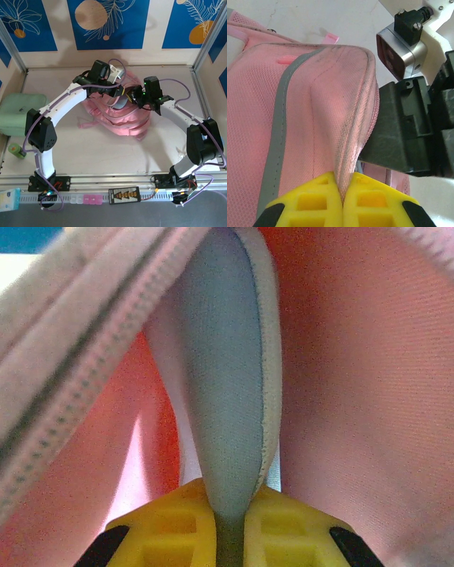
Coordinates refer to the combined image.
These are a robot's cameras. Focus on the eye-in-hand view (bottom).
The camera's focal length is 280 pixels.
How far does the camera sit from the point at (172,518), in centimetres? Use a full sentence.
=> The camera is separated from the point at (172,518) by 7.1 cm.
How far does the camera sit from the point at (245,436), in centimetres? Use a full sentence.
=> Seen from the camera, the point at (245,436) lies at a depth of 7.2 cm.
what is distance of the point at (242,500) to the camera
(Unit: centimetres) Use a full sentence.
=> Looking through the camera, the point at (242,500) is about 7.0 cm away.
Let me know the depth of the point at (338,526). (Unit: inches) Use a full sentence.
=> From the viewpoint of this photo, the point at (338,526) is 2.5 in away.
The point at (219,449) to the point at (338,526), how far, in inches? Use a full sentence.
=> The vector from the point at (219,449) to the point at (338,526) has a length of 1.3 in.
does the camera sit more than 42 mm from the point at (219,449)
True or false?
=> True.
